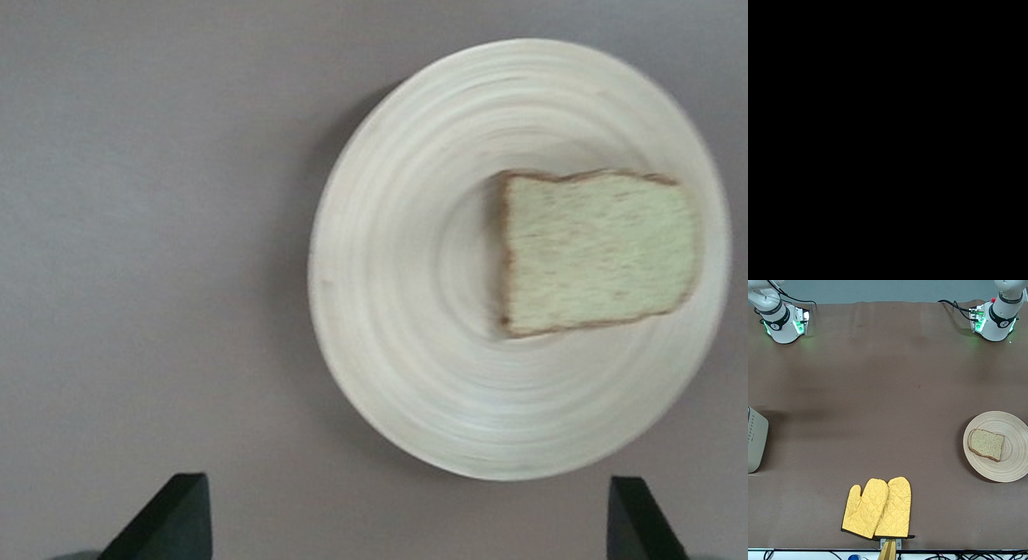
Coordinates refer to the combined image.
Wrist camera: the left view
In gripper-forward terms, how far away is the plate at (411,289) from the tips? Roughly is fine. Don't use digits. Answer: thirty-one centimetres
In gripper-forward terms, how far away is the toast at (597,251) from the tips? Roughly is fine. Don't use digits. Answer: thirty-two centimetres
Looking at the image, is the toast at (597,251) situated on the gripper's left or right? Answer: right
